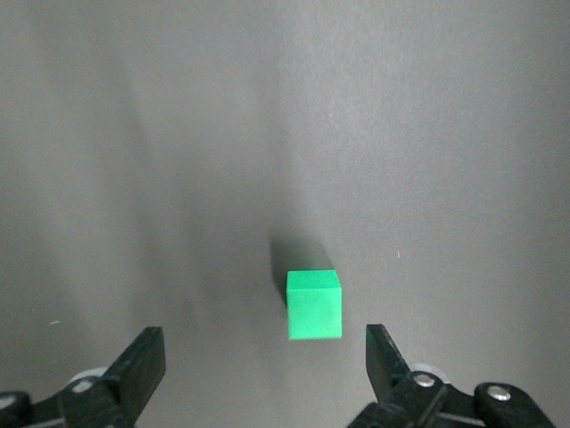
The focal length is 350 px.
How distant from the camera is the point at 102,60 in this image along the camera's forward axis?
0.23 metres

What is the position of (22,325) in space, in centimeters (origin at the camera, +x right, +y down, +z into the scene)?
(-20.2, 8.2, 26.1)

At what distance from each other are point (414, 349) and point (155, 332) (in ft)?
0.66

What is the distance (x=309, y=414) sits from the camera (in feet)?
0.90

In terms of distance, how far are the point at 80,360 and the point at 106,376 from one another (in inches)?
7.53

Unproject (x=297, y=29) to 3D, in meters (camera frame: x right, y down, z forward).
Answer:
(0.007, -0.122, 0.223)

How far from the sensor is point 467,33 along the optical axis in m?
0.22

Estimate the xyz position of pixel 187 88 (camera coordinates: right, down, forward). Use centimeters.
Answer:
(-6.7, -8.6, 23.0)

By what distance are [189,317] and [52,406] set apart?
0.518 ft

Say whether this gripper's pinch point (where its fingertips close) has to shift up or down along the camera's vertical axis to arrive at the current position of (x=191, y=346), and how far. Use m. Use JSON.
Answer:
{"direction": "down", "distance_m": 0.036}

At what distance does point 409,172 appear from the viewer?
24.0cm

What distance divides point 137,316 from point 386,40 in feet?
0.86

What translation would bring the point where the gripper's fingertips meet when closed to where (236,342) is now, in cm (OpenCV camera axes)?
(-2.9, 3.3, 9.9)

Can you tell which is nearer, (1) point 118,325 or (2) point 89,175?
(2) point 89,175

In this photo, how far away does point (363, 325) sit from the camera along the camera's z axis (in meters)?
0.26

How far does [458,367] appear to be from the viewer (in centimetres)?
26.7

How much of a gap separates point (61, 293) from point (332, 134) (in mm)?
231

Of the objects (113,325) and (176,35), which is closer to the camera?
(176,35)

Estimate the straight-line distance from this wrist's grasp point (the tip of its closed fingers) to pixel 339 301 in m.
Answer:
0.07

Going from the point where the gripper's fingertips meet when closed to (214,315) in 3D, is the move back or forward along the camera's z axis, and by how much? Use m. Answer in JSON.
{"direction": "forward", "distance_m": 0.095}

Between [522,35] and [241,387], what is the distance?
31.9 cm

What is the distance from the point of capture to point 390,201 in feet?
0.80

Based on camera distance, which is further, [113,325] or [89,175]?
[113,325]

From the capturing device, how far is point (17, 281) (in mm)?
255

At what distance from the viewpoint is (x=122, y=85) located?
0.751 feet
